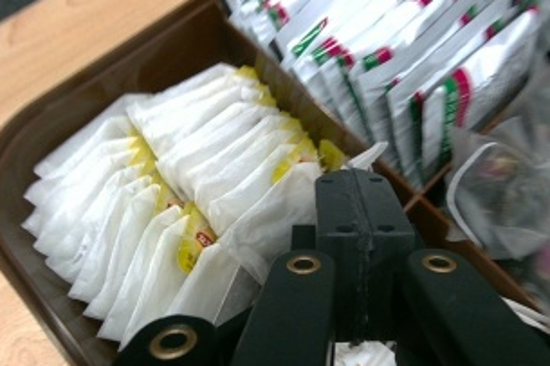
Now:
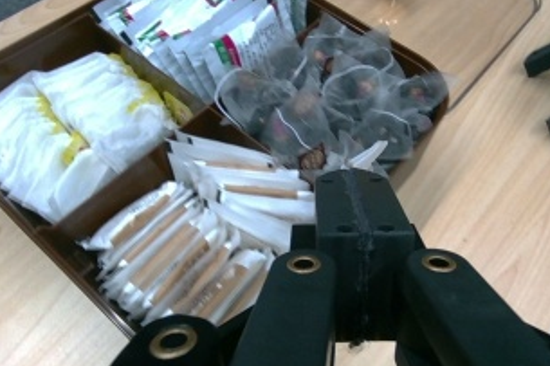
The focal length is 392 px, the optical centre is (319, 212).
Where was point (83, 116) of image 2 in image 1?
[206, 183]
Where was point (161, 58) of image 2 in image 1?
[331, 90]
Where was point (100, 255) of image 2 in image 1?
out of view
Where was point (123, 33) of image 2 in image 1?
[273, 42]
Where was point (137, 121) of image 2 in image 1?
[286, 193]
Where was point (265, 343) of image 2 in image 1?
on the gripper
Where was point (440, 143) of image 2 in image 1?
out of view
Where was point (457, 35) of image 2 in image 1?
out of view
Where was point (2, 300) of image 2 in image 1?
out of view
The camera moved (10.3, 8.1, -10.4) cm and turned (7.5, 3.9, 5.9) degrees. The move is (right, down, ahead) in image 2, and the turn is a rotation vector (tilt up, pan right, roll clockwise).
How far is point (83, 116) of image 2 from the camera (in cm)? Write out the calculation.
In image 1: (206, 183)
Lens distortion: small
With the camera's turn undone = (206, 183) rotated by (-7.5, -3.9, -5.9) degrees = (177, 248)
Shift in y = 248 - 116 = 132 px
Pixels from centre = 248 - 212 = 36 px
Depth = (focal length * move down - pixels from centre * move ahead) / shift = (392 * 8.1 - 36 * (-10.4)) / 132 = (3175.2 - (-374.4)) / 132 = 3549.6 / 132 = 26.9 cm
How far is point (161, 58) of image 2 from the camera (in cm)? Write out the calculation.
In image 1: (331, 90)
Lens distortion: small
With the camera's turn undone = (331, 90) rotated by (-7.5, -3.9, -5.9) degrees = (295, 145)
Shift in x = 295 - 161 = 134 px
Pixels from centre = 295 - 319 = -24 px
Depth = (focal length * move right - pixels from centre * move ahead) / shift = (392 * 10.3 - (-24) * (-10.4)) / 134 = (4037.6 - 249.6) / 134 = 3788 / 134 = 28.3 cm
